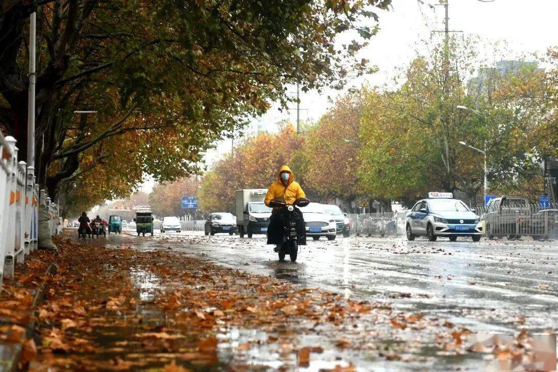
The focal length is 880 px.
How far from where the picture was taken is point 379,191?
216 feet

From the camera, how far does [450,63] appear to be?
2164 inches

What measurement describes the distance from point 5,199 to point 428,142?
165ft

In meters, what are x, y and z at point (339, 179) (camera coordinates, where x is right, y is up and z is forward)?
(5.26, 0.58, 76.25)

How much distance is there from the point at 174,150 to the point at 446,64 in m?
21.5

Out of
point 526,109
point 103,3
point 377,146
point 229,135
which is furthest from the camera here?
point 377,146

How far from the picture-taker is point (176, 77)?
19516 mm

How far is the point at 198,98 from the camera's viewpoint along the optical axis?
74.8 feet

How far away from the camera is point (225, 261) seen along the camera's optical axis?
18125 millimetres

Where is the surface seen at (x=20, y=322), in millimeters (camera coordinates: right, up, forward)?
(-1934, -1020, 6582)

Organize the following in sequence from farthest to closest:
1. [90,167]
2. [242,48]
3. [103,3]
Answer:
[90,167] → [103,3] → [242,48]

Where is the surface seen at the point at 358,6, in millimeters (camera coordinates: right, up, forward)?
(1402, 3161, 15562)

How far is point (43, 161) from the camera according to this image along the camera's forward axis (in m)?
32.9

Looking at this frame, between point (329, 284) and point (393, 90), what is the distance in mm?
48629

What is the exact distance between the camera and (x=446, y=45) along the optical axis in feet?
178

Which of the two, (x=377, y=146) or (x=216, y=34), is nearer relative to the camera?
(x=216, y=34)

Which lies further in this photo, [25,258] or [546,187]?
[546,187]

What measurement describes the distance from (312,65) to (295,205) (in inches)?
188

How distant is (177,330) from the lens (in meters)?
6.83

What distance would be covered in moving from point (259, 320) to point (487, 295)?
3230 mm

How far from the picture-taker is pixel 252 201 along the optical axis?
49344mm

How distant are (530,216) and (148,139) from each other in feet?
57.1

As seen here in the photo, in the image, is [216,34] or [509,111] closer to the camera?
[216,34]
